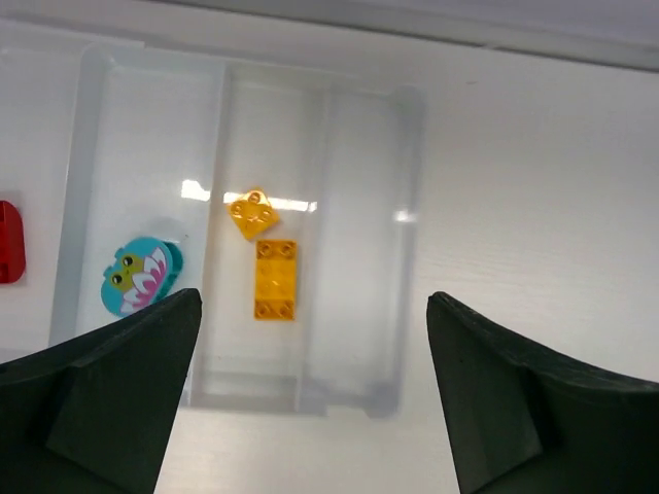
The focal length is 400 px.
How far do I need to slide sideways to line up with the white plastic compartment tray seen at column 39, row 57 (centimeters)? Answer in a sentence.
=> The horizontal offset in the image from the tool tip to the white plastic compartment tray seen at column 39, row 57 is 22.8 cm left.
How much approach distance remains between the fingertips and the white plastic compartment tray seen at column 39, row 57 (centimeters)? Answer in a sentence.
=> Depth-wise, along the approach, the white plastic compartment tray seen at column 39, row 57 lies in front of the fingers by 24.6 cm.
